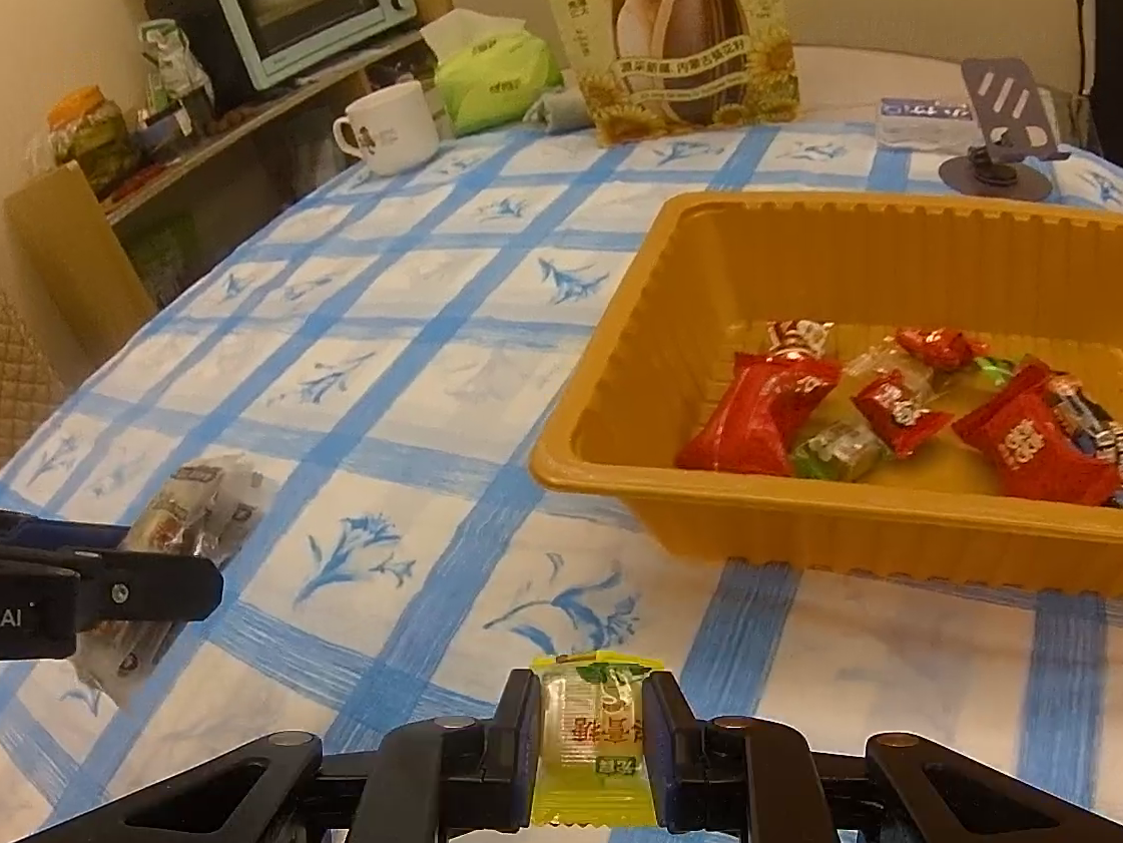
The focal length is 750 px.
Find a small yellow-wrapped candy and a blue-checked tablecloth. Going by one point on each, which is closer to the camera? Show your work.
Small yellow-wrapped candy: pixel (594, 743), depth ≈ 13.1 cm
Blue-checked tablecloth: pixel (413, 377), depth ≈ 42.7 cm
Comparison: 13.1 < 42.7
Closer to the camera: small yellow-wrapped candy
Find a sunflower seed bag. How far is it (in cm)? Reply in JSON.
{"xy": [667, 7], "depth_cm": 52.8}
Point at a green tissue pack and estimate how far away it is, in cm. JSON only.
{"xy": [491, 72], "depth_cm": 72.5}
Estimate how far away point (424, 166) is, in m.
0.720
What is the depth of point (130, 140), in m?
1.062
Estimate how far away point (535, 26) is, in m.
1.320
